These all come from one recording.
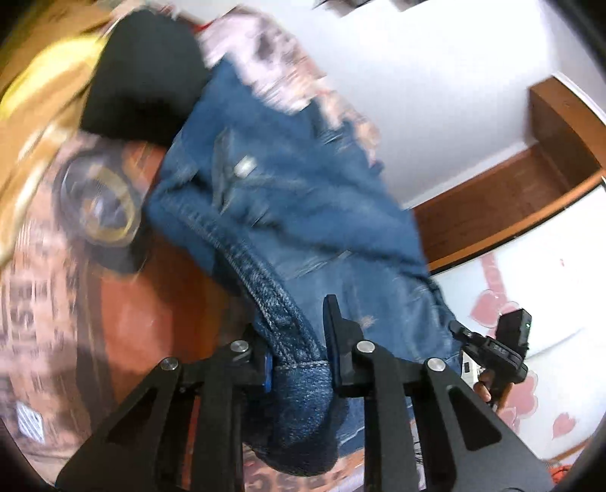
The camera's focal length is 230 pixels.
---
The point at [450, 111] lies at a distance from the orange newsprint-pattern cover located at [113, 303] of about 208.6 cm.
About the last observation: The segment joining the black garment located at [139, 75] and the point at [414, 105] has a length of 176.7 cm.
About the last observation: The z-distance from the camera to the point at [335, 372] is 7.0 cm.
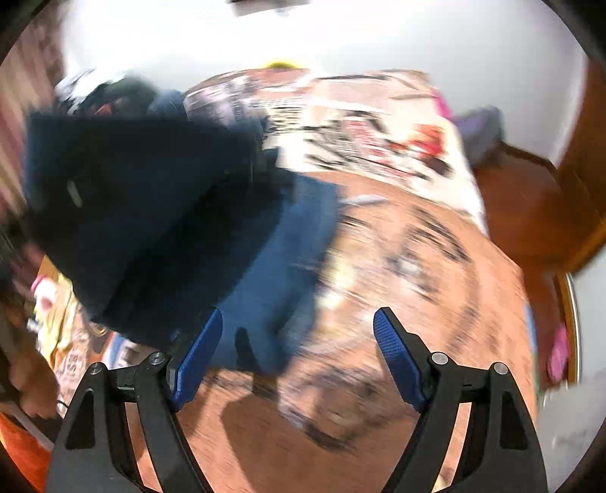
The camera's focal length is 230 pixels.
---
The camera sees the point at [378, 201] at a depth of 21.3 cm.
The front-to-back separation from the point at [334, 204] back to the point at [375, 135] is 20.3 cm.
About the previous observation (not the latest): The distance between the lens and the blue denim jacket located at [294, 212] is 26.5 cm.
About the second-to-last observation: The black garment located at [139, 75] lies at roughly 14.8 cm from the camera.
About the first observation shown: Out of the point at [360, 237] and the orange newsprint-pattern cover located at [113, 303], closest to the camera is the orange newsprint-pattern cover located at [113, 303].
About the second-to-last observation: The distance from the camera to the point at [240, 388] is 6.1 cm.
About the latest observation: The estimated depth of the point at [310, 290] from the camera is 18.1 cm.
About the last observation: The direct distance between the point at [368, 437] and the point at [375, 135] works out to 48.2 cm.
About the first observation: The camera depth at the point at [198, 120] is 20.5 cm.
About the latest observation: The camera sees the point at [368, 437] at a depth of 10.7 cm.
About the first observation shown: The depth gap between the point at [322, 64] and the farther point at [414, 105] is 21.5 cm.
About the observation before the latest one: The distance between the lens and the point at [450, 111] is 133.4 cm.
